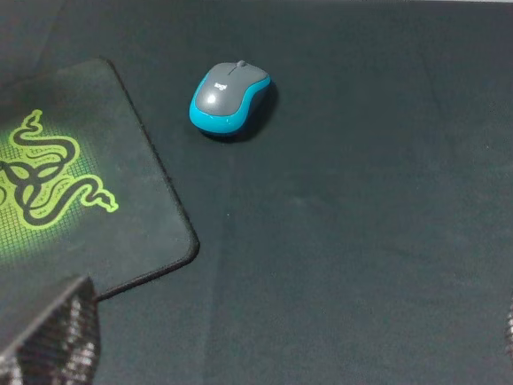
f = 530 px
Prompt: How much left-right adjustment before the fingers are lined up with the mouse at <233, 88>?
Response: Best guess: 4.7 centimeters left.

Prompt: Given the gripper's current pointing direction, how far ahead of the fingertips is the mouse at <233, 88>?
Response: Roughly 38.4 centimeters ahead of the tips.

